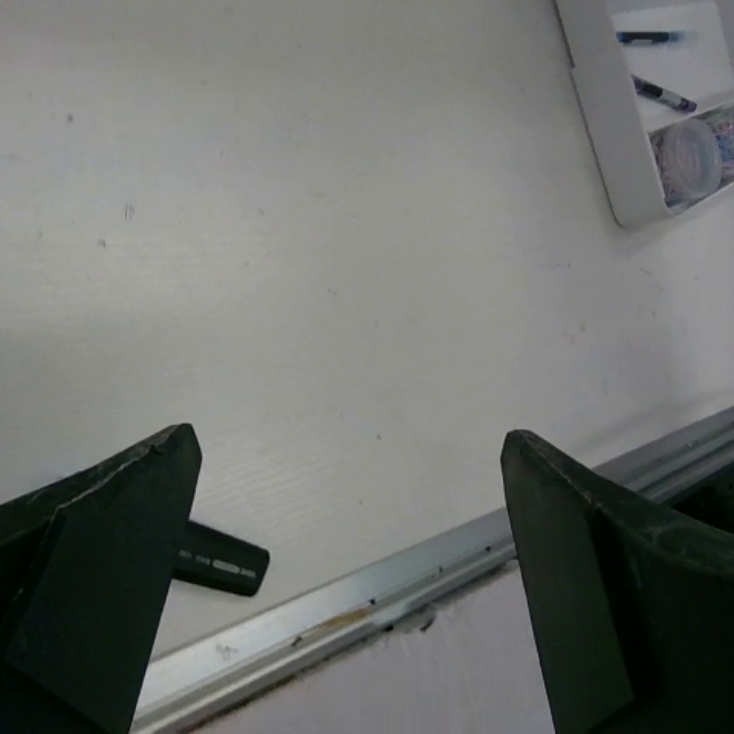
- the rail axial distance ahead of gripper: 5 centimetres
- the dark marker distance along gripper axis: 3 centimetres
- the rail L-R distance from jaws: right: 2 centimetres
